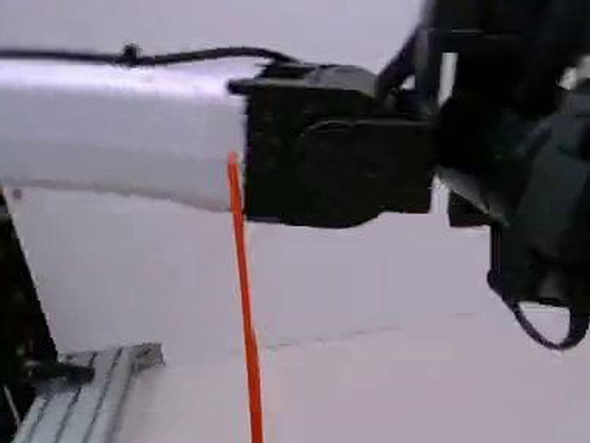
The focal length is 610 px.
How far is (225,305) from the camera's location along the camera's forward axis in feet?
2.885

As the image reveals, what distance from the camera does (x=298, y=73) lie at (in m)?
0.250

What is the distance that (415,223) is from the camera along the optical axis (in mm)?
856

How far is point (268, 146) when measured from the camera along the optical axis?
24.0 centimetres

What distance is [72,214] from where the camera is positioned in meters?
0.822

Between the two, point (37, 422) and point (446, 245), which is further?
point (446, 245)

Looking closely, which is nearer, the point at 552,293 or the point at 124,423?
the point at 552,293

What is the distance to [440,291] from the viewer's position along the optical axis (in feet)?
2.938

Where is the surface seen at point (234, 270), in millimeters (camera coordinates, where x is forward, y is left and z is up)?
(861, 86, -70)

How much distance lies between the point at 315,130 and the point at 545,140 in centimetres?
8.0

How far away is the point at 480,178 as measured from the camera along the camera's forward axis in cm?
23.7

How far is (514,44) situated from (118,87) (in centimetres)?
15.2

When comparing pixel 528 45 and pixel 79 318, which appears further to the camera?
pixel 79 318

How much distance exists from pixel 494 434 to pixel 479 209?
1.682 feet

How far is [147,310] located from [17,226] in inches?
8.54

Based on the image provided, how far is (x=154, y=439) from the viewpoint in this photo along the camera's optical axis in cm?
73.8

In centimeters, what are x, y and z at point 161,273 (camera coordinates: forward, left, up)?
(85.8, 19.1, -7.4)

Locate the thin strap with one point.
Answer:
(246, 327)
